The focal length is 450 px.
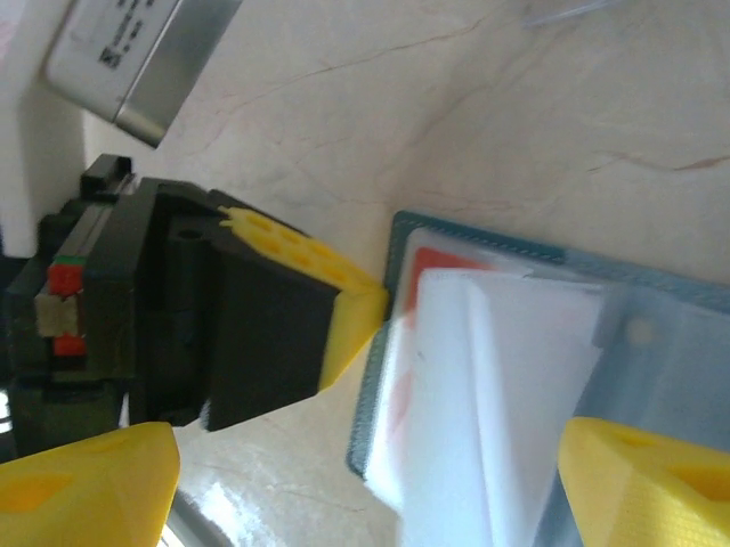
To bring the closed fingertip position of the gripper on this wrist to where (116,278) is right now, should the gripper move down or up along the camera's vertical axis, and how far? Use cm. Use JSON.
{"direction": "up", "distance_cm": 3.4}

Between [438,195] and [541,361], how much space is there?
0.199 feet

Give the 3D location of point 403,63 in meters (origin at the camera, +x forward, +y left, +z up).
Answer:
(0.150, -0.015, 0.072)

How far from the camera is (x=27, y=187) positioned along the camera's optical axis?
9.7cm

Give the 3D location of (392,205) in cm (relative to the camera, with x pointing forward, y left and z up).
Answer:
(15.9, -1.2, 2.5)

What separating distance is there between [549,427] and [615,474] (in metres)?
0.049

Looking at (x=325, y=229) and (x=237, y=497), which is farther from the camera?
(x=237, y=497)

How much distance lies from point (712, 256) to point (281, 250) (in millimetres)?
109

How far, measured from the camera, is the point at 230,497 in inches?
9.83

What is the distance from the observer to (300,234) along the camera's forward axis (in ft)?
0.526

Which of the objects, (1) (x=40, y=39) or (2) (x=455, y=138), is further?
(2) (x=455, y=138)

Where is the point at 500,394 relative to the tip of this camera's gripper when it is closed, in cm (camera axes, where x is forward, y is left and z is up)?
(3.2, -3.8, 0.2)

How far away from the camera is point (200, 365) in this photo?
0.410 ft

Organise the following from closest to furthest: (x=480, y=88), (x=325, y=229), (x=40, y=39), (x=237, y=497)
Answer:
(x=40, y=39), (x=480, y=88), (x=325, y=229), (x=237, y=497)

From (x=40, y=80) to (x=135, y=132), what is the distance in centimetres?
1.9

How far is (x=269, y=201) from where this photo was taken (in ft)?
0.663

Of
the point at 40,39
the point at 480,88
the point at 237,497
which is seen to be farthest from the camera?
the point at 237,497

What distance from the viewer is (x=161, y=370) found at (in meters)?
0.123

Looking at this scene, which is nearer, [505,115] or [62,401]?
[62,401]

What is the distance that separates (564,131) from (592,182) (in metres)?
0.016

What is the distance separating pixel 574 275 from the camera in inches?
4.78

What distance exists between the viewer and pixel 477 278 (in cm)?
12.6

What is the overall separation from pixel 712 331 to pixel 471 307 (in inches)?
2.20

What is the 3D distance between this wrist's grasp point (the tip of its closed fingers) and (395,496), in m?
0.079

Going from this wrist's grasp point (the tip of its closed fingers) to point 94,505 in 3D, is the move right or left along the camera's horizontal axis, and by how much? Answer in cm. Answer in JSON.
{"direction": "left", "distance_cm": 4.2}

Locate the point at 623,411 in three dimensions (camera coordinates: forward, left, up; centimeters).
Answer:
(11.7, -7.0, -3.6)

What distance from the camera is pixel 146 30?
0.287ft
